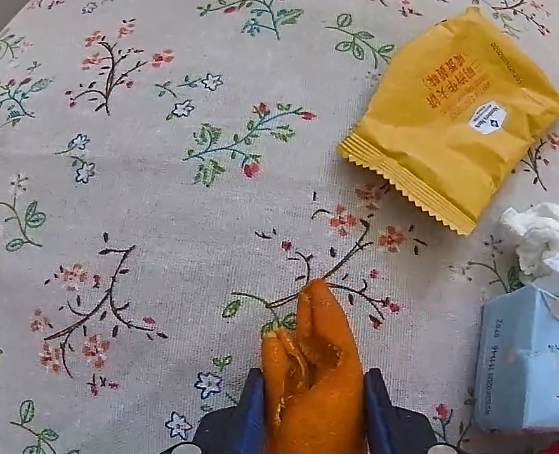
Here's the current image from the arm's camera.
Please report the distance between the lens and the point at (185, 200). Report lengths in cm. Roughly is fine.
14
Now determine: the table at (64, 157) or the orange peel at (315, 417), which is farther from the camera?
table
Tell me the distance from the viewpoint to the point at (224, 171). Report lengths in cm. Roughly is fine.
15
what is distance of the point at (424, 323) to the camera
Report lengths in cm. Roughly is fine.
13
